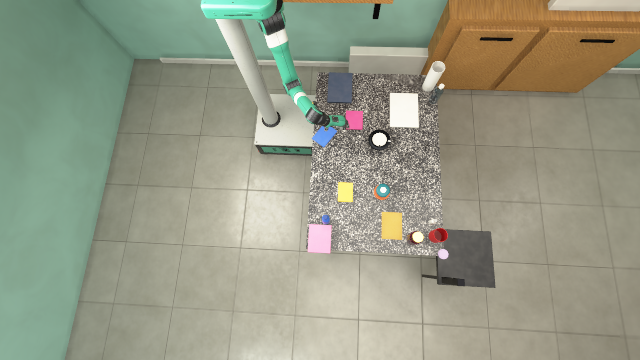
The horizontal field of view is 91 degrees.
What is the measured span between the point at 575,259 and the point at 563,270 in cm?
13.9

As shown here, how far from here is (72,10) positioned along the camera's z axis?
2.45m

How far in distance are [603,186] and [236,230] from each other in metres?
3.13

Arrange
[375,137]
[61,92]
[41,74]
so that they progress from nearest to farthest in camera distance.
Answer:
[375,137], [41,74], [61,92]

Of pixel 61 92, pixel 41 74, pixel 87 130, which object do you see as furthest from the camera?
pixel 87 130

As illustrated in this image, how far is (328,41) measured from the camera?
2795 millimetres

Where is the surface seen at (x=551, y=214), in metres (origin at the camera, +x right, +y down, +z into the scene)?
(1.926, 0.287, 2.645)

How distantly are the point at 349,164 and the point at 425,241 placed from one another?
641 mm

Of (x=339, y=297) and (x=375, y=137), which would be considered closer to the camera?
(x=375, y=137)

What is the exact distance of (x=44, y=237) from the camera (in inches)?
90.19

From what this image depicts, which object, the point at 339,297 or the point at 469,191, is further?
the point at 469,191

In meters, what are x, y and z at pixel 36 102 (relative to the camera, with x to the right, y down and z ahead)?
(-1.951, -0.533, 2.187)

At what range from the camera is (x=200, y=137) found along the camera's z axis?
9.680 feet

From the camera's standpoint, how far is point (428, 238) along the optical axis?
1856mm

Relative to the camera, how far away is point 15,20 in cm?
202.4

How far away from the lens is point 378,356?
242.7 centimetres

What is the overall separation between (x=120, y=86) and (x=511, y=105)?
365.2 centimetres

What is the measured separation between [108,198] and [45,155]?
2.173 feet

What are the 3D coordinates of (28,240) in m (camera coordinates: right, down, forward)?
(-1.992, 0.413, 2.172)

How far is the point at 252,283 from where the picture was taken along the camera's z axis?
8.530ft

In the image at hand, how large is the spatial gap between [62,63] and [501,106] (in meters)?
3.63

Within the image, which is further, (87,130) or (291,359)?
(87,130)

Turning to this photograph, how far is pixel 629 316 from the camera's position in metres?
2.43
